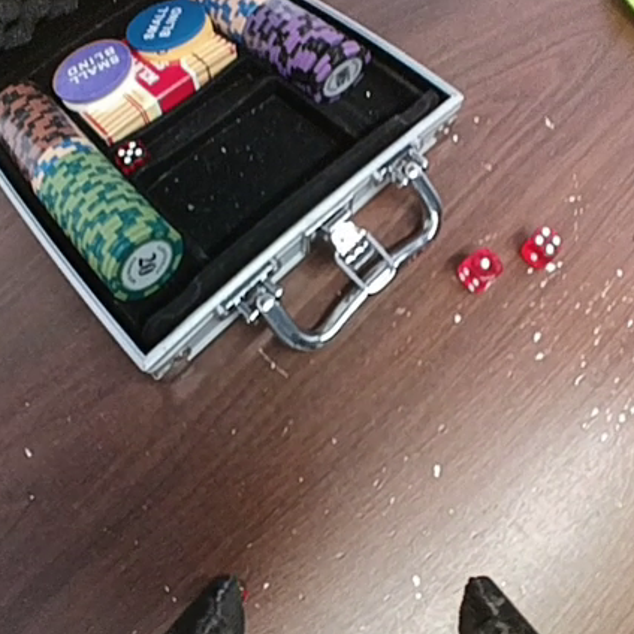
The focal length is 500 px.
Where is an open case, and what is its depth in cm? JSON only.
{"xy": [201, 329], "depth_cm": 20.6}
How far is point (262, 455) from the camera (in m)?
0.216
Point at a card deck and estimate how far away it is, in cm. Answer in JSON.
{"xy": [156, 90], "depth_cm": 23.7}
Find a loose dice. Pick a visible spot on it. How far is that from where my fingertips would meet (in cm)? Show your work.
Where the fingertips would meet: pixel (351, 602), depth ~ 9.3 cm
Loose dice: pixel (479, 268), depth ~ 23.1 cm
Forward = object depth - fingertip depth = 23.1 - 9.3 = 13.8 cm
Right of the fingertips ~ 6.2 cm
Down from the fingertips ~ -8.8 cm
Total distance = sqrt(forward**2 + right**2 + down**2) = sqrt(13.8**2 + 6.2**2 + (-8.8)**2) = 17.5 cm
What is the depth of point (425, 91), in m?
0.244
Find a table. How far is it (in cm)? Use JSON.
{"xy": [81, 537], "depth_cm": 20.1}
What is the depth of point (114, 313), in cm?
20.0
